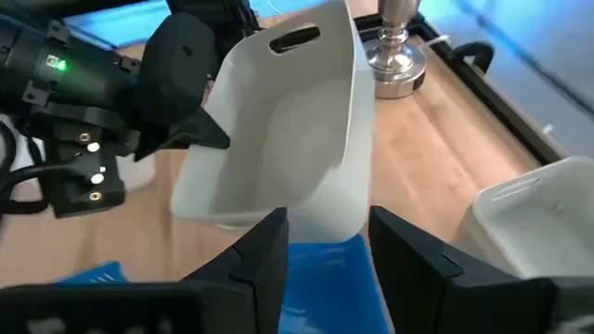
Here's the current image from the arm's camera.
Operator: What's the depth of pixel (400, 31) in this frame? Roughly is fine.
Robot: ~468 millimetres
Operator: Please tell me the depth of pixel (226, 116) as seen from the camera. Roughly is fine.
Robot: ~290 millimetres
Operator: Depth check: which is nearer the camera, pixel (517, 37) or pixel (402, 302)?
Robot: Pixel (402, 302)
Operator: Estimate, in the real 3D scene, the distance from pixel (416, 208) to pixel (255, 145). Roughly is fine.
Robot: ~226 millimetres
